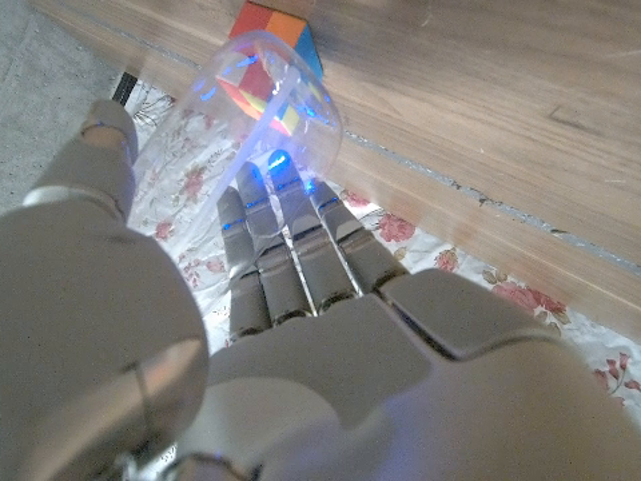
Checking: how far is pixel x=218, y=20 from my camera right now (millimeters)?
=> 238
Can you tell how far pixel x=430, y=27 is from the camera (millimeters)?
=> 146
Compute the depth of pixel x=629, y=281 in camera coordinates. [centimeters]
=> 29.5
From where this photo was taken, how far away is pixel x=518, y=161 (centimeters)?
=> 20.9
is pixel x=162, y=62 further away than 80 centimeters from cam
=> No.
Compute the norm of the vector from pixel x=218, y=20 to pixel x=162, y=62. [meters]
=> 0.277
